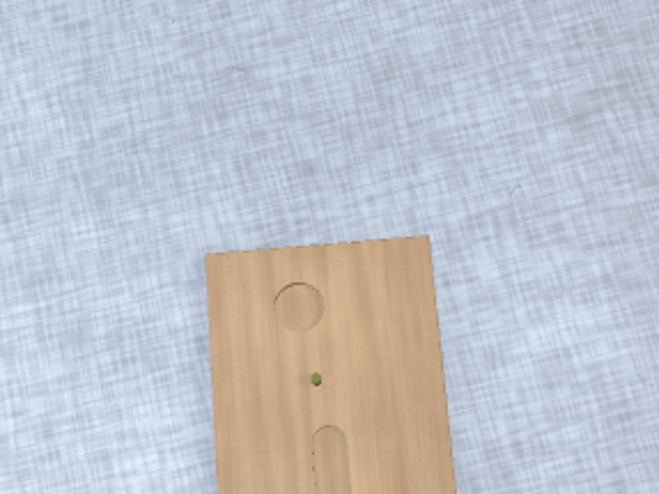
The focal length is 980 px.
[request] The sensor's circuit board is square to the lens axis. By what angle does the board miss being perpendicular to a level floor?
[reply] 73°
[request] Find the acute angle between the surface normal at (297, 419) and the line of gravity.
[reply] 0°
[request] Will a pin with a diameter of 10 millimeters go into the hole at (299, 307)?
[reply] yes
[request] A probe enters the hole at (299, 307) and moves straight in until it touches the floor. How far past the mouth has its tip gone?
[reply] 4 millimeters
